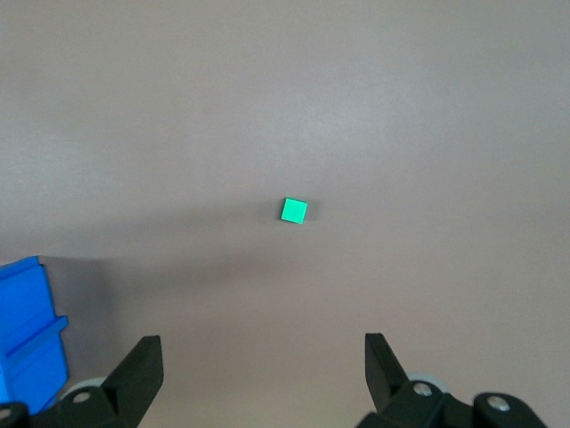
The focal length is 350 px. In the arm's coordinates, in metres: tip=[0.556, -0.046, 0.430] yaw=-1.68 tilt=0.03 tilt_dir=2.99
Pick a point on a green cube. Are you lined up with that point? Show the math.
Green cube: at (294, 209)
Spot straight below the gripper: (278, 213)
Offset right in the picture ≈ 0.027 m
Offset up in the picture ≈ 0.011 m
Picture right, in the arm's axes = (cos(yaw), sin(yaw)) = (cos(-1.68), sin(-1.68)) = (-0.109, -0.994)
Picture up, in the arm's axes = (-sin(yaw), cos(yaw)) = (0.994, -0.109)
Move = offset right · picture right + offset up · picture up = 0.027 · (-0.109, -0.994) + 0.011 · (0.994, -0.109) = (0.008, -0.028) m
New position = tip + move = (0.556, -0.046) + (0.008, -0.028) = (0.564, -0.074) m
Length of the move = √(0.008² + (-0.028)²) = 0.029 m
Lined up (within 0.02 m)? 0.029 ≥ 0.02, so no
